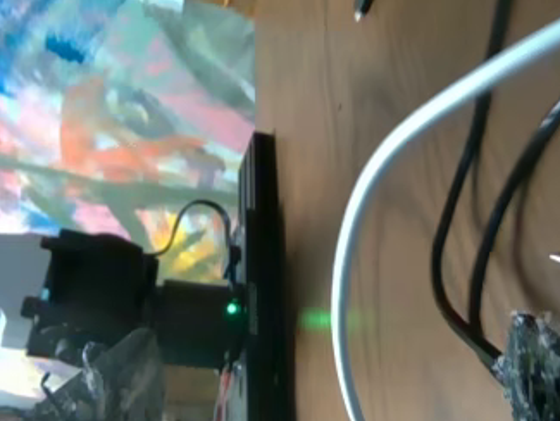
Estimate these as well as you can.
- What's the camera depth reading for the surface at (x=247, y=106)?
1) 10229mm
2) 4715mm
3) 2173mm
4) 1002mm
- 4) 1002mm
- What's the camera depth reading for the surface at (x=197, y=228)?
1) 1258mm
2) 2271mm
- 1) 1258mm
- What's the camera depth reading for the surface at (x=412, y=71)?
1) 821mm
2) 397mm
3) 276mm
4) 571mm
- 3) 276mm
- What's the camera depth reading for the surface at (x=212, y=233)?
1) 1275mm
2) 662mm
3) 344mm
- 1) 1275mm
